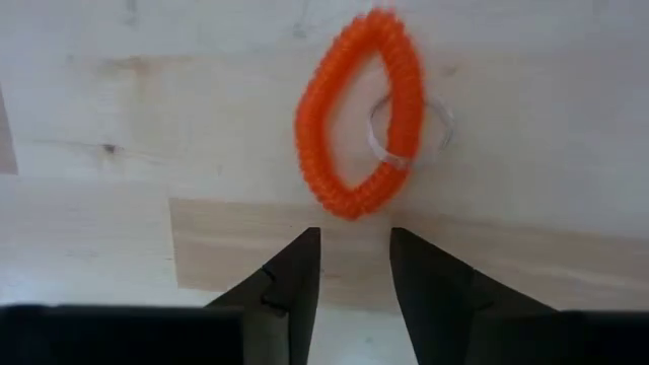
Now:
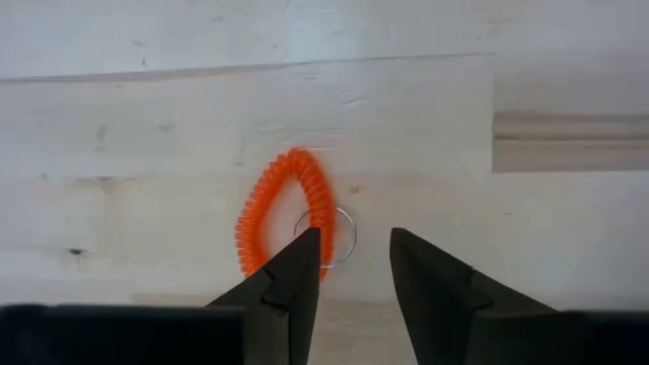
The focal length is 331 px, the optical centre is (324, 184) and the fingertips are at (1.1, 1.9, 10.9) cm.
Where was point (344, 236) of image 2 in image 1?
[435, 134]
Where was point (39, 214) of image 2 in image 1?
[66, 105]
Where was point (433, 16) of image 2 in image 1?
out of view
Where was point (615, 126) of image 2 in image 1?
out of view
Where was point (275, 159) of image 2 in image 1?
[349, 24]
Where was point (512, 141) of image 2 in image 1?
out of view
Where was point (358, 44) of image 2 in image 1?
out of view
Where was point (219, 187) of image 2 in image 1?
[275, 66]
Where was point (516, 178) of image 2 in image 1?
out of view
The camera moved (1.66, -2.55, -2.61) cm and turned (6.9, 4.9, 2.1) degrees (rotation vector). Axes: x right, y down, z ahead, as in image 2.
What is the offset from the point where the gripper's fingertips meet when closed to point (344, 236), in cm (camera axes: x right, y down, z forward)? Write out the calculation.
Same point in image 1: (435, 134)
Lens distortion: small
With the camera's turn undone = (435, 134) rotated by (-6.9, -4.9, -2.1) degrees = (402, 172)
Parallax in y = 172 - 236 = -64 px
Pixels from centre = 172 - 184 = -12 px
Depth = (focal length * move down - pixels from centre * move ahead) / parallax = (331 * (-2.55) - (-12) * (-2.61)) / (-64) = (-844.05 - 31.32) / (-64) = -875.37 / (-64) = 13.7 cm
Right of the camera = (x - centre x) * depth / focal length = (344 - 324) * 13.7 / 331 = 0.8 cm
Down from the camera = (y - centre y) * depth / focal length = (236 - 184) * 13.7 / 331 = 2.2 cm
Offset = (right, down, depth) - fingertips = (0.8, 2.2, 13.7) - (1.1, 1.9, 10.9) = (-0.3, 0.3, 2.8) cm
Between the fingers? no
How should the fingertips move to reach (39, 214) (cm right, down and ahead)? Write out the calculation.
Same point in image 1: (66, 105)
Lens distortion: small
With the camera's turn undone = (66, 105) rotated by (-6.9, -4.9, -2.1) degrees = (21, 152)
Parallax in y = 152 - 214 = -62 px
Pixels from centre = 152 - 184 = -32 px
Depth = (focal length * move down - pixels from centre * move ahead) / parallax = (331 * (-2.55) - (-32) * (-2.61)) / (-62) = (-844.05 - 83.52) / (-62) = -927.57 / (-62) = 15.0 cm
Right of the camera: about -13.1 cm
Down from the camera: about 1.4 cm
Offset = (right, down, depth) - fingertips = (-13.1, 1.4, 15.0) - (1.1, 1.9, 10.9) = (-14.2, -0.5, 4.1) cm
Between the fingers? no
